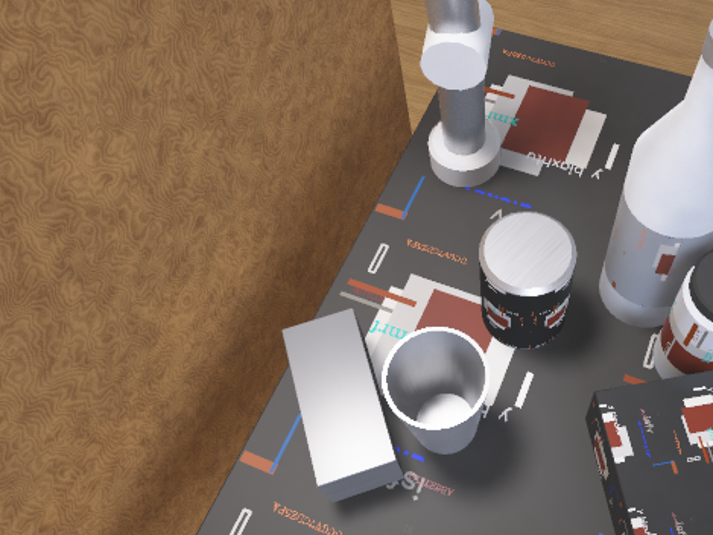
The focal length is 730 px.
<question>What's the depth to the block at pixel (341, 406)? (Unit: inches) Return JSON.</question>
<answer>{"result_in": 22.2}</answer>
<question>If you measured from the camera, would the point at (642, 476) or the point at (333, 202) be closer? Return JSON.</question>
<answer>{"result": "point at (642, 476)"}</answer>
<question>Now find how far the block at pixel (341, 406) is from the point at (69, 406). (Unit: inches) Return JSON.</question>
<answer>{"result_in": 8.1}</answer>
<question>What's the distance from my viewpoint to the point at (698, 461)? (Unit: inches) Return JSON.</question>
<answer>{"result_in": 19.1}</answer>
<question>How far apart, point to point, are the point at (642, 476) and the point at (666, 61)? (Unit: inches) Return JSON.</question>
<answer>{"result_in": 50.8}</answer>
<question>Not the pixel distance, the real one: how far is the point at (333, 202) from the point at (444, 116)? (Unit: inches) Return JSON.</question>
<answer>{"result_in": 11.1}</answer>
